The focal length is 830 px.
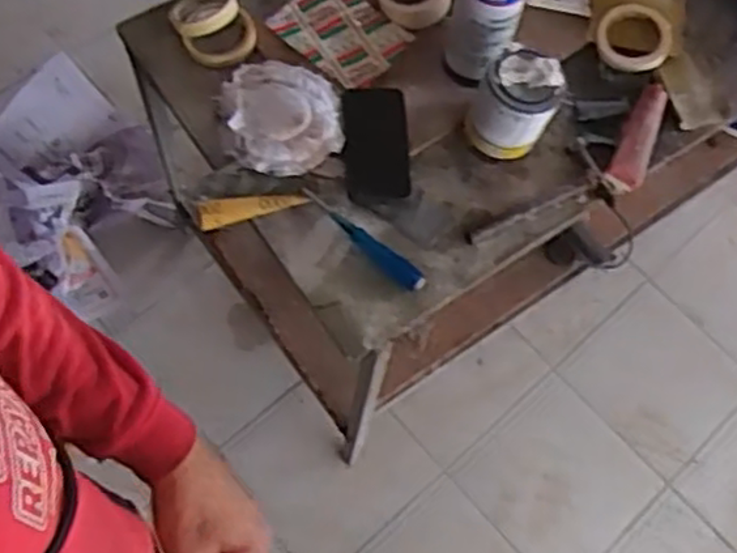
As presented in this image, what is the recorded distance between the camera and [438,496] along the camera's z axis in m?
1.518

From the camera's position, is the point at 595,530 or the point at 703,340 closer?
the point at 595,530

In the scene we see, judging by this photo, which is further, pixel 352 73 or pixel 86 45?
pixel 86 45

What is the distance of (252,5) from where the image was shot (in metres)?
1.221

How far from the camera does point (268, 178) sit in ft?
3.497

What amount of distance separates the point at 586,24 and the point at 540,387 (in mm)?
707

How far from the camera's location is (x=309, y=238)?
3.407 feet

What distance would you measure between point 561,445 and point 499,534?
0.683ft

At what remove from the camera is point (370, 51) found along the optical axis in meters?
1.157

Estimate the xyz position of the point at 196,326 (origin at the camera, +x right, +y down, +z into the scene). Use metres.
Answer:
(-0.332, 0.096, 1.633)

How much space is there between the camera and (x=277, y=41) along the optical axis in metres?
1.142

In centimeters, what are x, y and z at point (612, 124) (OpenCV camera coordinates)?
(33.8, -21.0, 114.2)

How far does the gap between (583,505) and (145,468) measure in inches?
45.40

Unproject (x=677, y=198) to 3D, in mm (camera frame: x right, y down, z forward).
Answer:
(617, -156, 1638)

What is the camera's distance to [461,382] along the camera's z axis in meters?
1.587

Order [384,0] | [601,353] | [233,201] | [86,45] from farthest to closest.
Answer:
[86,45] > [601,353] > [384,0] > [233,201]

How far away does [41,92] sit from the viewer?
5.490 feet

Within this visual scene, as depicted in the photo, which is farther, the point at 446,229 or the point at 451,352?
the point at 451,352

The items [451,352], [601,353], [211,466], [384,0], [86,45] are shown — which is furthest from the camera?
[86,45]

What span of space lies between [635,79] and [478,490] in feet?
2.567

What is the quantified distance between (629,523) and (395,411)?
1.569ft

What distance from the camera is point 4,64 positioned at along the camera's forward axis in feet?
5.941

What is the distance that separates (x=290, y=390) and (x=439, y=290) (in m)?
0.638
